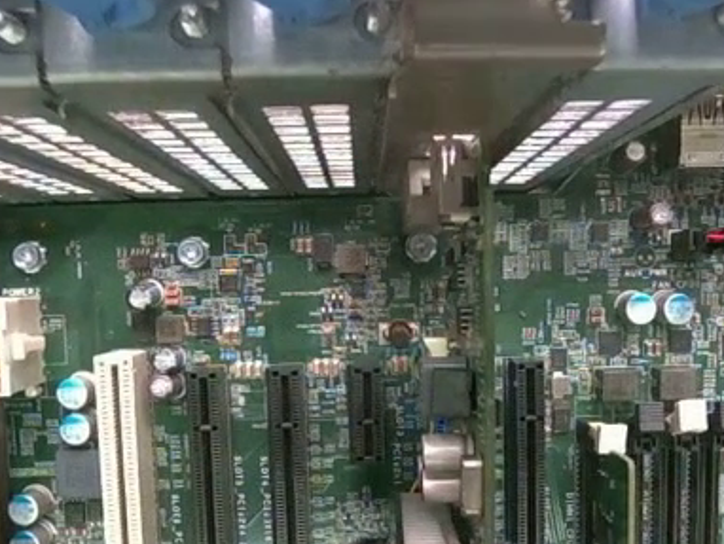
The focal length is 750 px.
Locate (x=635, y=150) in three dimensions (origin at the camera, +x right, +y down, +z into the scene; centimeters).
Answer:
(6.8, -3.0, 18.6)

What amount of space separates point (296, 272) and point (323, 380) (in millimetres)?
29

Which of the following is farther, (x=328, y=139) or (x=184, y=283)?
(x=184, y=283)

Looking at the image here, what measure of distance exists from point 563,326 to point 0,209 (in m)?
0.149

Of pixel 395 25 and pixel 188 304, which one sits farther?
pixel 188 304

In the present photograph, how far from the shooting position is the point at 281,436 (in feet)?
0.636

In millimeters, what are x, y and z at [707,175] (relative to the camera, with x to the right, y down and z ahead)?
(90, -25, 194)

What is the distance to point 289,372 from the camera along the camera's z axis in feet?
0.631

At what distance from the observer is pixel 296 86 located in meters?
0.093

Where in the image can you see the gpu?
(482, 457)

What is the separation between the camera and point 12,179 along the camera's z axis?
0.156 metres

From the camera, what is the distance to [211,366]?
0.194 metres

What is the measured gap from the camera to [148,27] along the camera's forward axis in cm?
8.7

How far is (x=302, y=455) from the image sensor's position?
0.194 m

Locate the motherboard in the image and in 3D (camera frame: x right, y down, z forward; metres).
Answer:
[262,306], at (-0.026, 0.009, 0.196)

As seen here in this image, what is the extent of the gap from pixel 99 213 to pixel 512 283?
0.109 m

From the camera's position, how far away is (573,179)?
19.5cm

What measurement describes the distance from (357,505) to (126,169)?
4.07 inches
